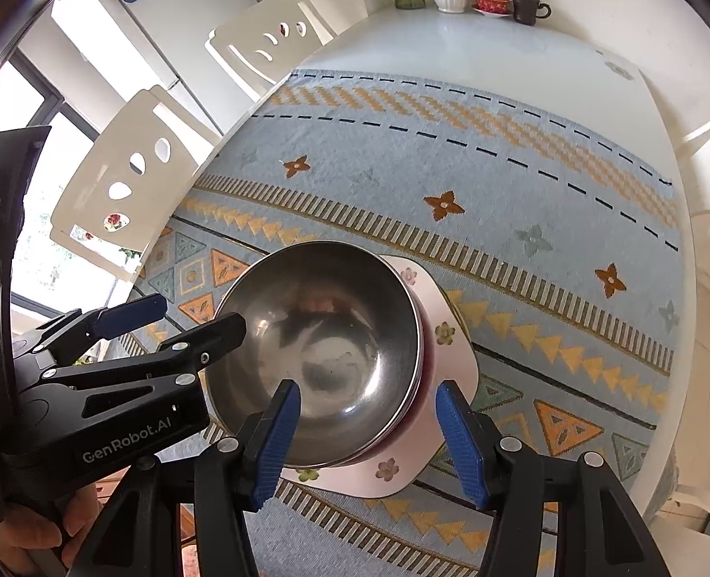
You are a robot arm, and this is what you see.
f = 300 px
How far into the scene is the point at (241, 142), counting from the camera?
Answer:
42.2 cm
Give me the range from the camera to the point at (202, 196).
Answer:
39.4 cm
depth from camera for the mat at (506, 187)
Answer:
28.3 cm
